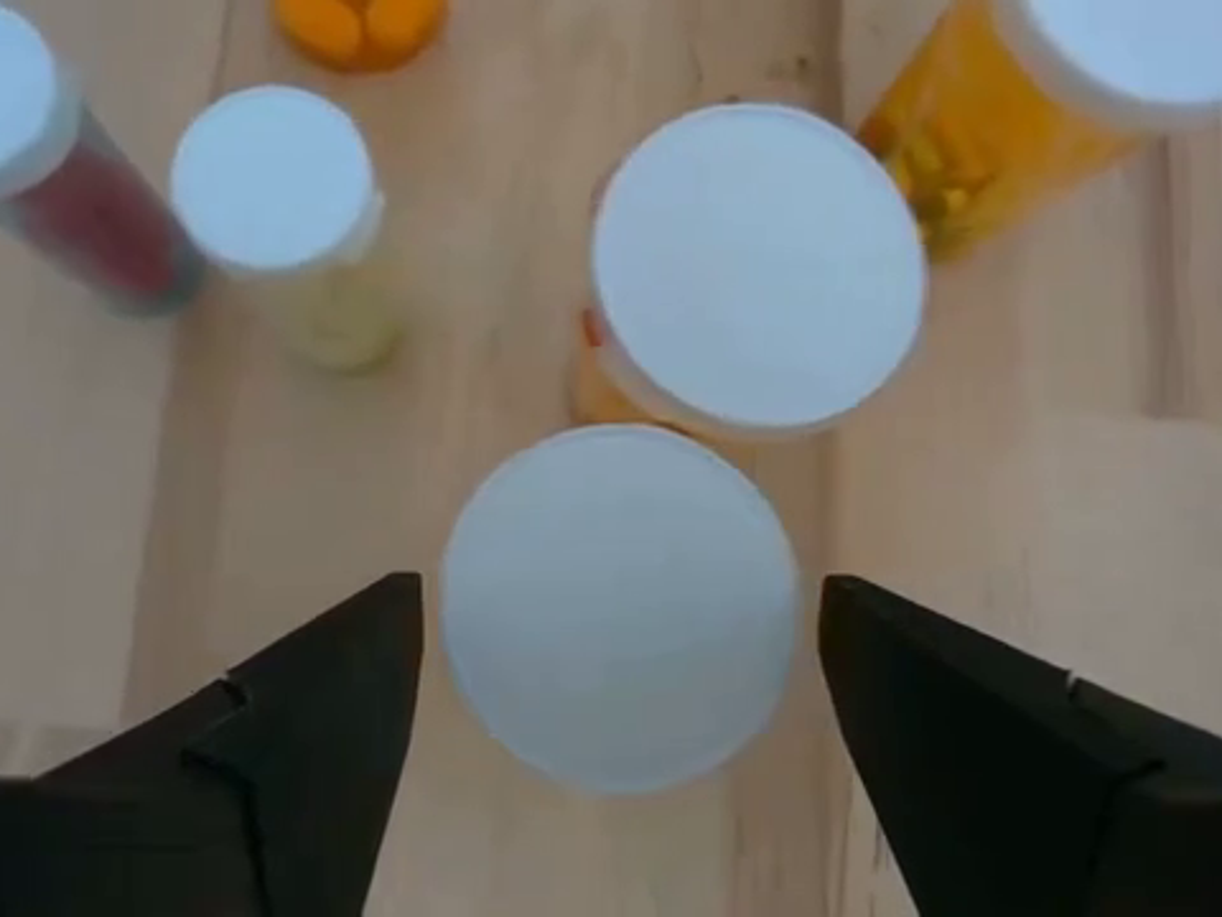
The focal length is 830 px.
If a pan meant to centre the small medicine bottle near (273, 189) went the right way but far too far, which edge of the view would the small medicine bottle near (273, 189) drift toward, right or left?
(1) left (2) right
2
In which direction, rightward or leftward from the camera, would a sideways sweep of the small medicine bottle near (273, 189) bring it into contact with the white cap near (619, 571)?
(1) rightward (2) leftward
1
